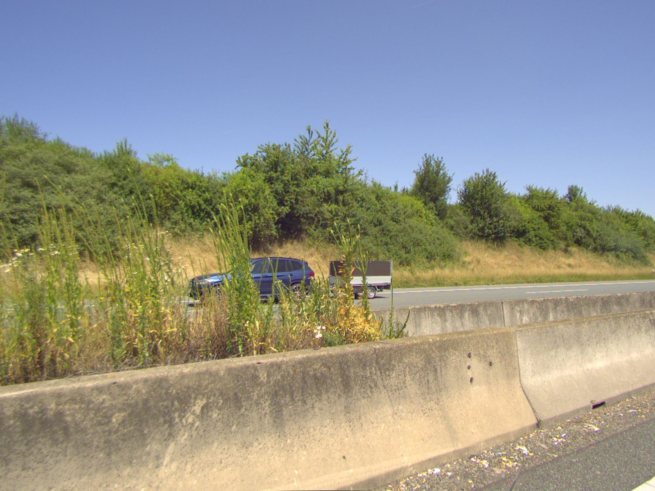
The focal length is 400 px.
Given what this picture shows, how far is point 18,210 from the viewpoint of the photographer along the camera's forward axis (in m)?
20.4

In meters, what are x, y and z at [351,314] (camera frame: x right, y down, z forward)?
(0.64, 1.76, 10.68)

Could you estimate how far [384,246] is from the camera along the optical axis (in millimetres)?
30540

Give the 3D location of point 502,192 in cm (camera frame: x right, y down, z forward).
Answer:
(1787, -515, 4102)

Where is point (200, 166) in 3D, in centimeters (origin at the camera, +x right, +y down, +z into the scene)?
(-887, -533, 2830)

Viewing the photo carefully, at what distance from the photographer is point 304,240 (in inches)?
1185

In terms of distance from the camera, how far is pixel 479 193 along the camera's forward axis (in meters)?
41.5

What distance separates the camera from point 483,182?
137 ft

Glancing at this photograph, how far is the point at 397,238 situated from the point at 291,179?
9180 millimetres

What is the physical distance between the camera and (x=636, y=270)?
42712 mm

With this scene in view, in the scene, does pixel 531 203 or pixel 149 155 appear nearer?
pixel 149 155

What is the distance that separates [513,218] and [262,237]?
101 feet

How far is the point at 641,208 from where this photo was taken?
75.1 m

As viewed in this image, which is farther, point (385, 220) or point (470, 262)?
point (470, 262)

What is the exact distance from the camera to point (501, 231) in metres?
41.9

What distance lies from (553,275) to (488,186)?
11.7 m

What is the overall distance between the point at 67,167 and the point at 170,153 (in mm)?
6020

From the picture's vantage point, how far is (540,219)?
46440 mm

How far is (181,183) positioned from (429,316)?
2435 cm

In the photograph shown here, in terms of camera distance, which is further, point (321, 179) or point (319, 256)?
point (321, 179)

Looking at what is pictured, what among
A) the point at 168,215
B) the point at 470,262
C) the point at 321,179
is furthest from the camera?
the point at 470,262

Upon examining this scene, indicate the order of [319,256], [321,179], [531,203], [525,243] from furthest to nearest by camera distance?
1. [531,203]
2. [525,243]
3. [321,179]
4. [319,256]

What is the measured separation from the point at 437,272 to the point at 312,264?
26.0 meters
